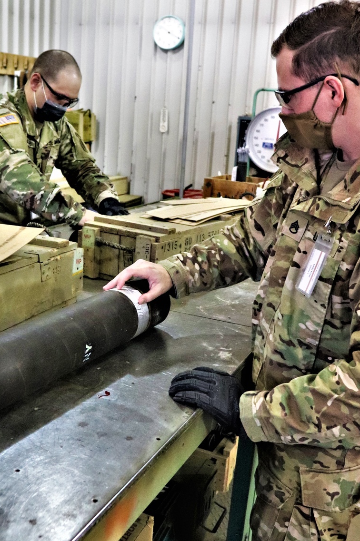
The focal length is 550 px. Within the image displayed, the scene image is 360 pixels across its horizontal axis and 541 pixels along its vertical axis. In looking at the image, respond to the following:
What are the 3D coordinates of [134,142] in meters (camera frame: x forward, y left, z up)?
(5.70, 0.49, 1.35)

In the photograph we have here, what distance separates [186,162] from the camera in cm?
542

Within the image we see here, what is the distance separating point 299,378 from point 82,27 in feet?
17.7

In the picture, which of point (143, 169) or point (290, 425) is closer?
point (290, 425)

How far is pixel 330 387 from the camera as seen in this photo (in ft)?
3.96

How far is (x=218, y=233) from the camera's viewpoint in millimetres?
1778

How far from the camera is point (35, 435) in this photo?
3.95 ft

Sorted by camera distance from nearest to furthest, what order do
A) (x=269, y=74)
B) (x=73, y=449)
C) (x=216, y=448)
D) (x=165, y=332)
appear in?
(x=73, y=449), (x=165, y=332), (x=216, y=448), (x=269, y=74)

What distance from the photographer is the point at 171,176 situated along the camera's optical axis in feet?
18.3

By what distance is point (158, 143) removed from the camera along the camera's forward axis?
5579mm

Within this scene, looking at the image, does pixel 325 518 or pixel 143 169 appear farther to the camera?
pixel 143 169

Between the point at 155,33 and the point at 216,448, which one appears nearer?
the point at 216,448

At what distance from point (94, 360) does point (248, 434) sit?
0.50 metres

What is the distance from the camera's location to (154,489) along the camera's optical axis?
121 cm

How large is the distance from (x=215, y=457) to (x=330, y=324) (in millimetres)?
1158

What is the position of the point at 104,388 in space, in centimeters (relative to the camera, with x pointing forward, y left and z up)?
(143, 20, -31)

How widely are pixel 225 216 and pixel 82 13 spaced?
13.2ft

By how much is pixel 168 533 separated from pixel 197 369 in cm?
97

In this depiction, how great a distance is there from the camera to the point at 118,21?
18.1 feet

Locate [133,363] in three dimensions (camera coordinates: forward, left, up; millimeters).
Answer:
(1587, 136, -269)

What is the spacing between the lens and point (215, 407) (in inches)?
53.8

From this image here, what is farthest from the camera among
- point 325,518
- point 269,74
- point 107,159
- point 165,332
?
point 107,159

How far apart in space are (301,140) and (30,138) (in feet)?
5.37
